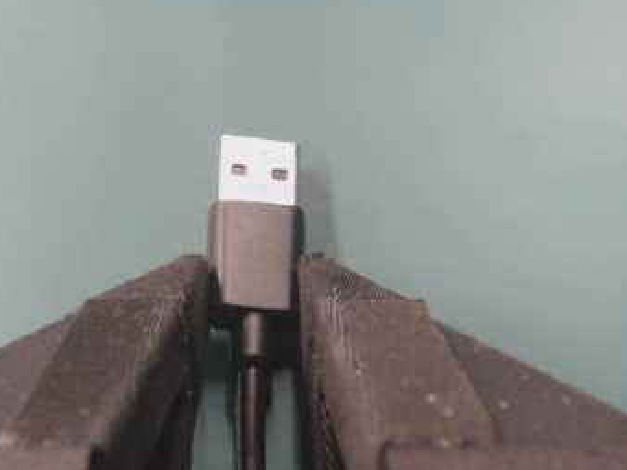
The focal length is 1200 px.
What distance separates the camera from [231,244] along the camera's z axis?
0.523 feet

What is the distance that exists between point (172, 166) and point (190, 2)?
0.080 ft

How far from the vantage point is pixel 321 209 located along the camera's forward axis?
0.503 ft

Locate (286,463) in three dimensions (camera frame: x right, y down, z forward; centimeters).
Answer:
(-0.3, 3.0, 15.5)

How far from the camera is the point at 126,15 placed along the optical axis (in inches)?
6.38

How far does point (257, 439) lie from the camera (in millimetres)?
154

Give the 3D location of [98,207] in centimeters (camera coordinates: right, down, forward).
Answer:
(-2.7, -0.4, 15.1)

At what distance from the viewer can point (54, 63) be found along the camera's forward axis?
0.521 feet

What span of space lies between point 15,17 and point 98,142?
22 mm

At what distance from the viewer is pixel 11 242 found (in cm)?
15.1

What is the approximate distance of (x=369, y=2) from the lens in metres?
0.163

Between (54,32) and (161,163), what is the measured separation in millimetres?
24

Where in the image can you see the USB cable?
[257,251]

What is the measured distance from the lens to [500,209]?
5.77 inches
